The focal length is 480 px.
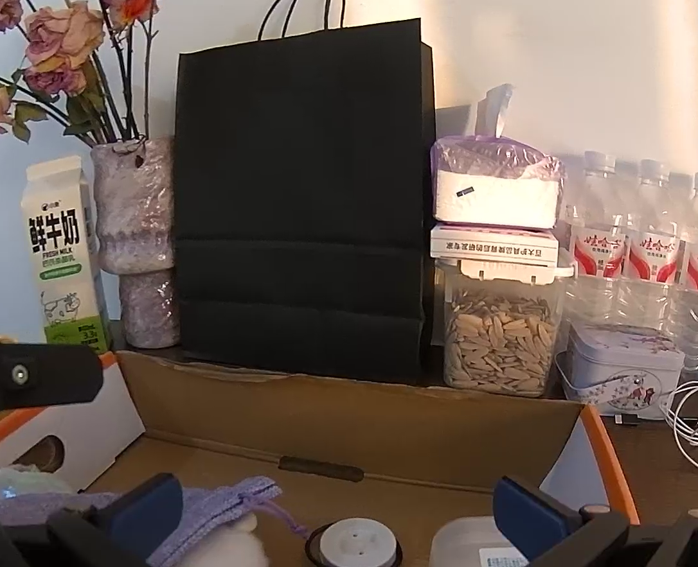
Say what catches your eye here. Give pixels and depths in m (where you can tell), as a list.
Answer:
- tin [620,365]: 0.357 m
- clear plastic tub [472,558]
- lilac drawstring pouch [215,506]: 0.190 m
- open cardboard box [337,417]: 0.290 m

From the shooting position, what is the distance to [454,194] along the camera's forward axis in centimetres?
36.5

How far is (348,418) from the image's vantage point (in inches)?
11.35

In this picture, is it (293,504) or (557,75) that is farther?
(557,75)

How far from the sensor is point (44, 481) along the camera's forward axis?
0.655 feet

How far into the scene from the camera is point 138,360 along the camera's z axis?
32.2 centimetres

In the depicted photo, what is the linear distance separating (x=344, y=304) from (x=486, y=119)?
20.8 centimetres

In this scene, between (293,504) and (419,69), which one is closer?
(293,504)

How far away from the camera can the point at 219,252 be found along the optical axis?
46.9 cm

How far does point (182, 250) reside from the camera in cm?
48.1

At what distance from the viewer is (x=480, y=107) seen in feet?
1.401

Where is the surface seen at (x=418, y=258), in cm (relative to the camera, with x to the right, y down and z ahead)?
(5.8, -2.2, 40.4)

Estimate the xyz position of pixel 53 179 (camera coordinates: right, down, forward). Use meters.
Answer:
(-0.329, -0.131, 0.458)

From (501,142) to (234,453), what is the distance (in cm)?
30.8

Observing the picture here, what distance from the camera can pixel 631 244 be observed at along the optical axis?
419 millimetres

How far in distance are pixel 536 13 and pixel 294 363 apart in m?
0.456

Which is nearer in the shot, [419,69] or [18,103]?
[419,69]

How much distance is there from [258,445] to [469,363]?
202 mm
